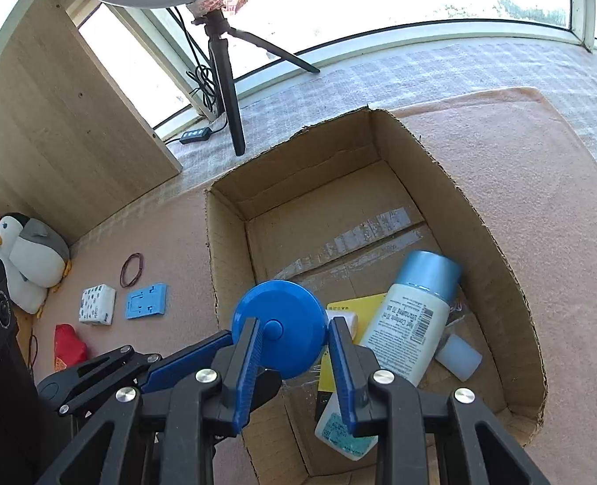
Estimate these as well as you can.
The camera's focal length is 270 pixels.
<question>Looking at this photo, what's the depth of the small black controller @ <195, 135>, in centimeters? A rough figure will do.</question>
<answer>40 cm</answer>
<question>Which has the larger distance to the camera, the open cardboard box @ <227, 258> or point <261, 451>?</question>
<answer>the open cardboard box @ <227, 258></answer>
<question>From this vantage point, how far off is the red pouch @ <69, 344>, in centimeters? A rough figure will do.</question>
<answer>28 cm</answer>
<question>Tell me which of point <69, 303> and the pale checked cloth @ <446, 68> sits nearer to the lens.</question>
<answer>the pale checked cloth @ <446, 68></answer>
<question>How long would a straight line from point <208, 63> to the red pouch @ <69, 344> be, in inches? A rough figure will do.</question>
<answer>18 in</answer>
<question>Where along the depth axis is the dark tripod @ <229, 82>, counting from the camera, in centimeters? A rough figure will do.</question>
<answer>29 cm</answer>
